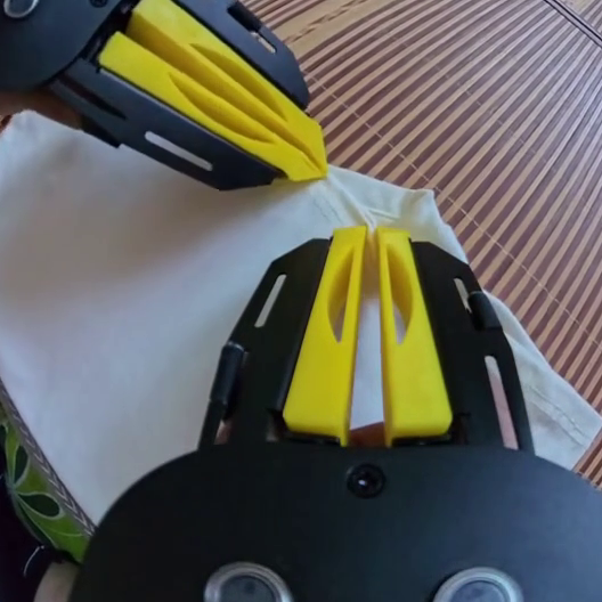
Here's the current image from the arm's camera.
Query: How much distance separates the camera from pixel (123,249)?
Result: Approx. 295 millimetres
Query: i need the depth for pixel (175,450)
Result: Approx. 280 millimetres
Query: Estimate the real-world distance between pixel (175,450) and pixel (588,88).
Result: Approx. 650 millimetres
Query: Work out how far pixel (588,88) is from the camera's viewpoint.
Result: Approx. 245 millimetres
